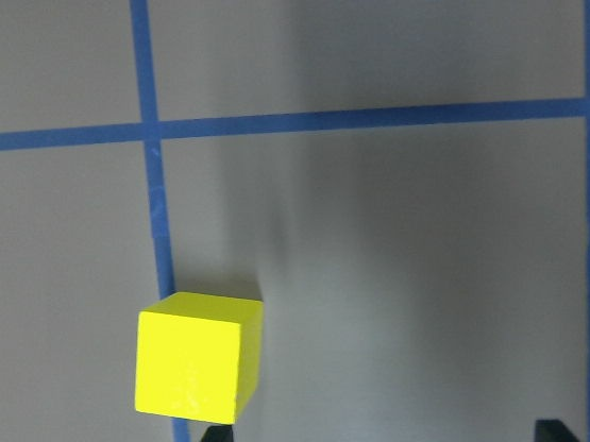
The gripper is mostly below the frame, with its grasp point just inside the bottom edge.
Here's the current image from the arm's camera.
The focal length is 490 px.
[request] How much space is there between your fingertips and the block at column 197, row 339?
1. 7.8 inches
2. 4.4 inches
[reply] 2.
